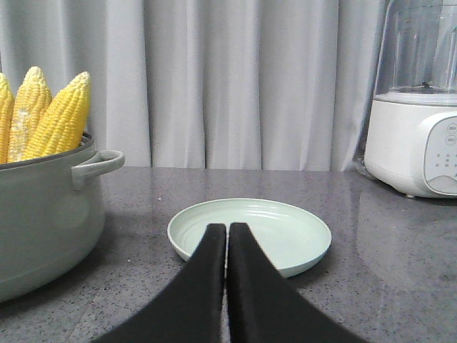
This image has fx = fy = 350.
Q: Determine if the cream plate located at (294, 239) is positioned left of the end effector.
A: no
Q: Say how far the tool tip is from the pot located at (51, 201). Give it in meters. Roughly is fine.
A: 0.26 m
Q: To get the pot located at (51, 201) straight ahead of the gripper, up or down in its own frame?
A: down
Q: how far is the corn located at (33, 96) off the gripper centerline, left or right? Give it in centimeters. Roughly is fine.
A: left: 24 cm
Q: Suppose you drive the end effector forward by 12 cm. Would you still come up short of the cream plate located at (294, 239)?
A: yes
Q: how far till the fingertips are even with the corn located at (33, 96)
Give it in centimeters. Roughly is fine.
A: 34 cm
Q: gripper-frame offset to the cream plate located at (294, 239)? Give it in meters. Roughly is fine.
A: right: 0.08 m, down: 0.18 m and forward: 0.28 m
